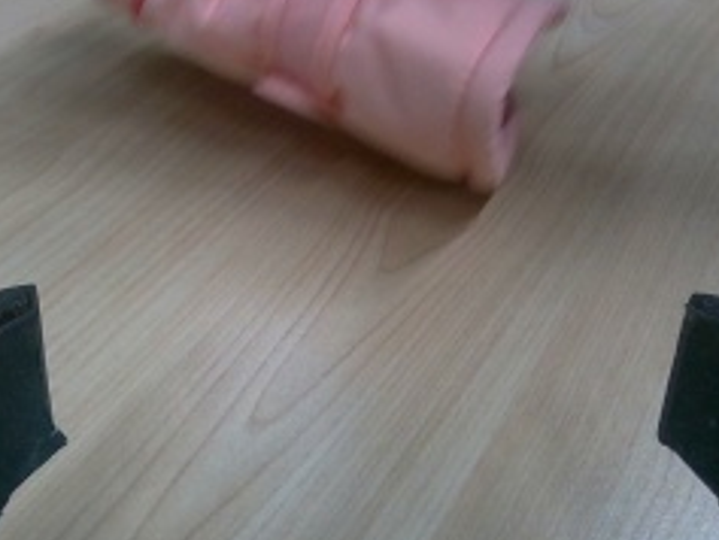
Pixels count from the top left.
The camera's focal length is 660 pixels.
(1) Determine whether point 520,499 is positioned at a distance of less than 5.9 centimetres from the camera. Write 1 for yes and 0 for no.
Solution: 0
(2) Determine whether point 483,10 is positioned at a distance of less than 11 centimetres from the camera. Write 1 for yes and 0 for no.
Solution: 0
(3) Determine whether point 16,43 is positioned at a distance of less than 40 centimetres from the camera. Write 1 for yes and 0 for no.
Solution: 1
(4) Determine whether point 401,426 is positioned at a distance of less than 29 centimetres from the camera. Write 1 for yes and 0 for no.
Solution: 1
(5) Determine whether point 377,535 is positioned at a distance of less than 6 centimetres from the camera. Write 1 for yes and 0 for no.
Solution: 0
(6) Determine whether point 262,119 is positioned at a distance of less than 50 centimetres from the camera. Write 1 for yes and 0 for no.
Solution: 1
